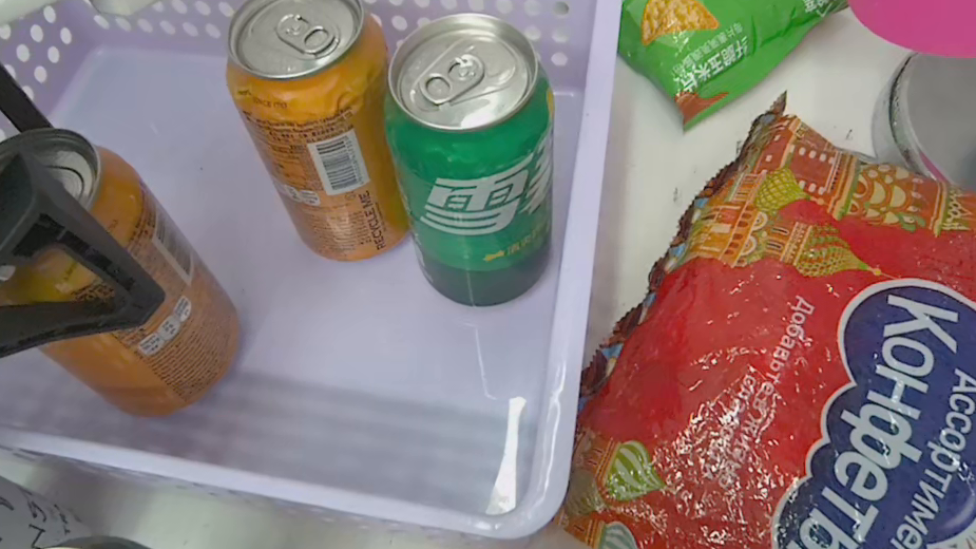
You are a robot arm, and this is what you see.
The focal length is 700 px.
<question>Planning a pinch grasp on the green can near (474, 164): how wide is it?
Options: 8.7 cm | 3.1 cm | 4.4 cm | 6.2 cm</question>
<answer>6.2 cm</answer>
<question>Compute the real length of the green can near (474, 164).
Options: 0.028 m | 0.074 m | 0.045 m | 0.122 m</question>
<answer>0.122 m</answer>
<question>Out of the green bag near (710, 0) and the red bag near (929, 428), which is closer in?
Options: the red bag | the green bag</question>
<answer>the red bag</answer>
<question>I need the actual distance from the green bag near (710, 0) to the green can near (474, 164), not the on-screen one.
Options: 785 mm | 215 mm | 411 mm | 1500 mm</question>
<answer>215 mm</answer>
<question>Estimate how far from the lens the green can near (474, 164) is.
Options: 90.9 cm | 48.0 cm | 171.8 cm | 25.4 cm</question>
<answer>25.4 cm</answer>
